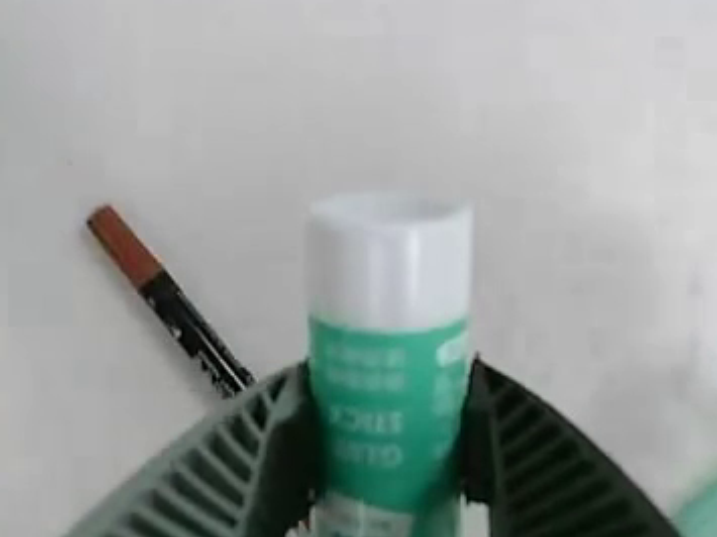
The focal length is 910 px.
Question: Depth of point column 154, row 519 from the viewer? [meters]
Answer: Approximately 0.102 meters

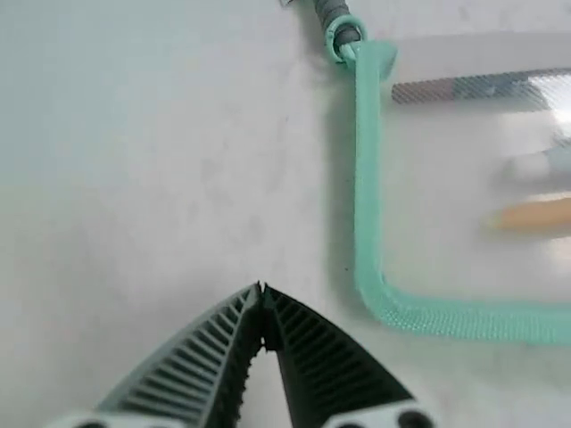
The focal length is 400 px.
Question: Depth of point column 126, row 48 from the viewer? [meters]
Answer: Approximately 0.242 meters

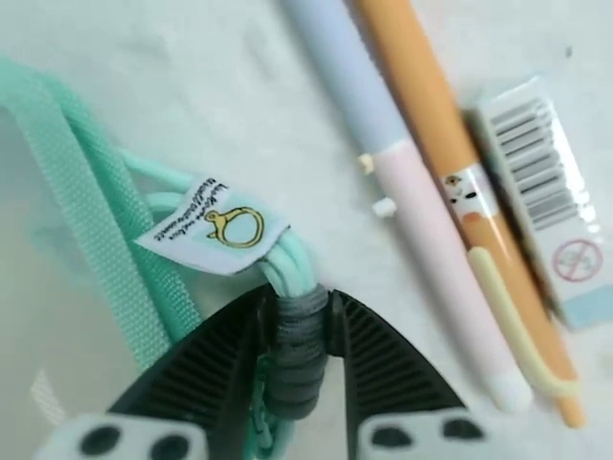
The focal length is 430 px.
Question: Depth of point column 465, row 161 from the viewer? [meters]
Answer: Approximately 0.109 meters

